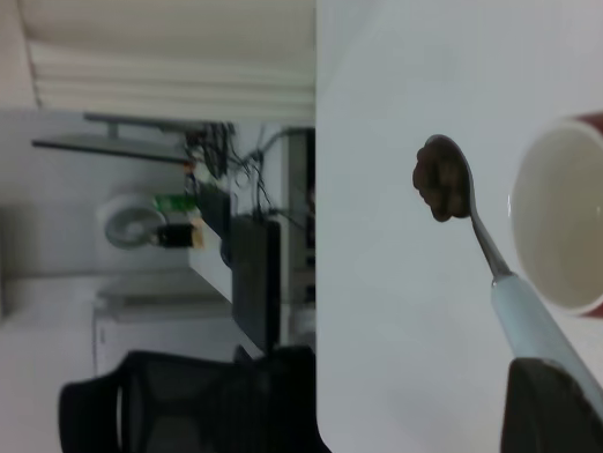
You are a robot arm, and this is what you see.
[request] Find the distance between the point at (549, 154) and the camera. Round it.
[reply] 11 in
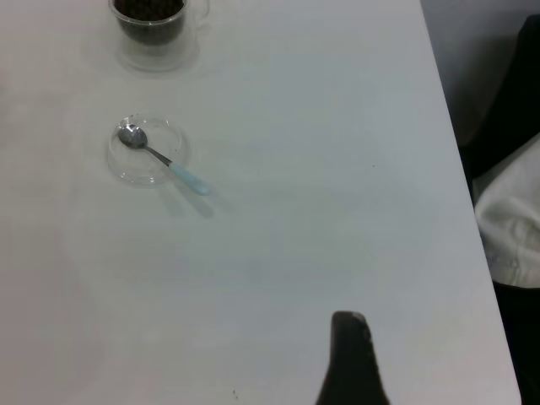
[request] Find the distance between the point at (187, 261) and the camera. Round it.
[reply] 20 in
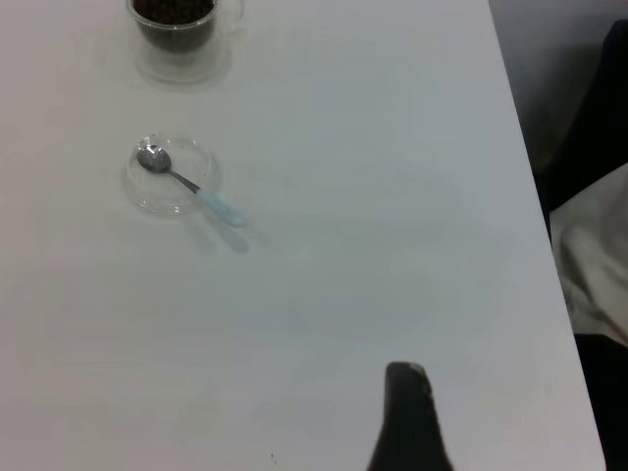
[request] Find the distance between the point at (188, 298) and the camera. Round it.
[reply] 20 in
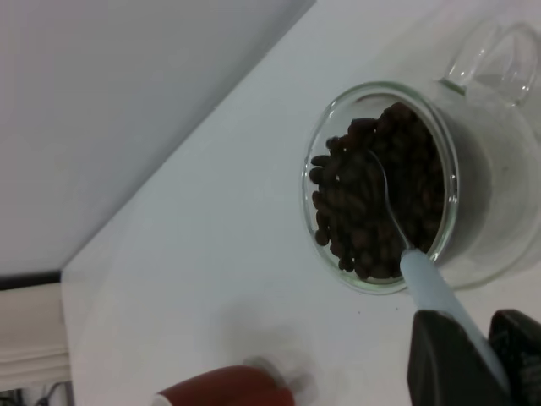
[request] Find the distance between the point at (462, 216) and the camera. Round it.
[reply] 8 in
